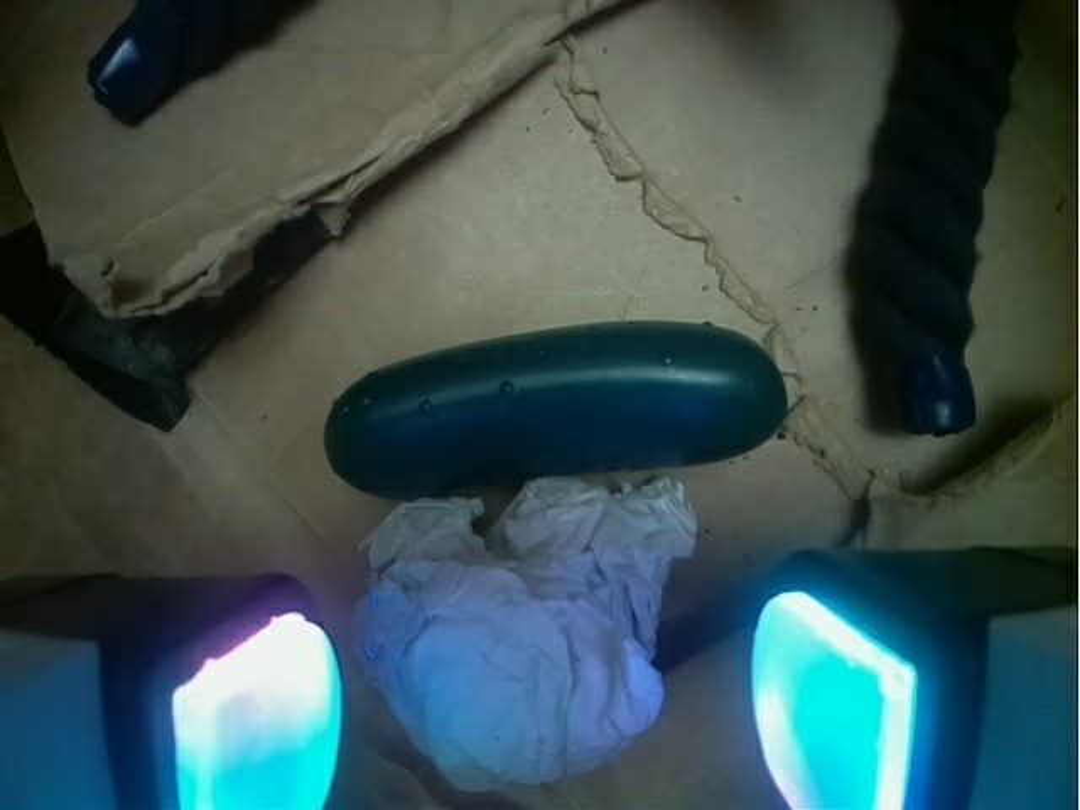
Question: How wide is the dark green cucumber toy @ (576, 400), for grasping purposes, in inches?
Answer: ~0.9in

